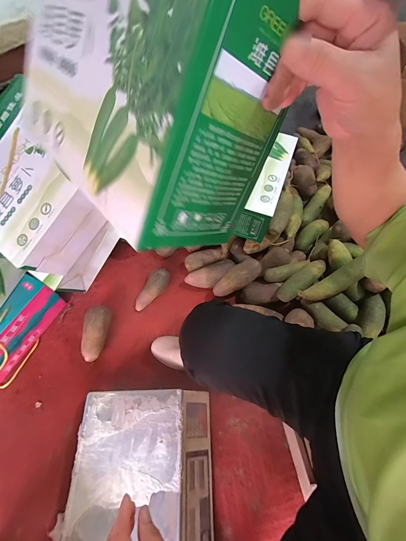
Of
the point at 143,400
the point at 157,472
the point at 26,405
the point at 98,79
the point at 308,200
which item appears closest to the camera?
the point at 98,79

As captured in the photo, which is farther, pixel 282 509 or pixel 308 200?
pixel 308 200

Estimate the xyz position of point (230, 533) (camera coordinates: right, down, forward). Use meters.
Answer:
(0.063, 0.596, 0.579)

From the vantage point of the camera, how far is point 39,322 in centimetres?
77.4

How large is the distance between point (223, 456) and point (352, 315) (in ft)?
1.723

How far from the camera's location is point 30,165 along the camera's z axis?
0.611m

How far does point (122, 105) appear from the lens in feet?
0.762

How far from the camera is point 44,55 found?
0.338m

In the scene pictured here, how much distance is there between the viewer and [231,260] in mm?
892

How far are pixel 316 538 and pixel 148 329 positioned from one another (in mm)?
596

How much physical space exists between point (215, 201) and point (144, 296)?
626 mm

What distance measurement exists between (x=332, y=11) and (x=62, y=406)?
0.899 meters

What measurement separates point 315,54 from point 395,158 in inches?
5.69

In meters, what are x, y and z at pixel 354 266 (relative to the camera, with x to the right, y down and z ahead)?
(0.417, -0.010, 0.699)

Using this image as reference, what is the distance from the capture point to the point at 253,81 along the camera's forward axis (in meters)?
0.198

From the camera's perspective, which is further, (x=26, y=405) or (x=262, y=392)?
(x=26, y=405)

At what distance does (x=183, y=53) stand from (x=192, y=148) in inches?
2.28

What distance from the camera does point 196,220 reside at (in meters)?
0.265

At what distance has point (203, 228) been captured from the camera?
28.2 cm

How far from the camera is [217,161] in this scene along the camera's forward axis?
22.8cm

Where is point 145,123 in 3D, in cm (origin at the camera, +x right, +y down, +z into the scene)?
(-4.5, -11.8, 21.2)

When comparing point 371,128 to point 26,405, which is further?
point 26,405

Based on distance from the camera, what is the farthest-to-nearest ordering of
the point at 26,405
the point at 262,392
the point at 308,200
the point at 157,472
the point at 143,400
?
the point at 308,200 > the point at 26,405 > the point at 143,400 > the point at 157,472 > the point at 262,392
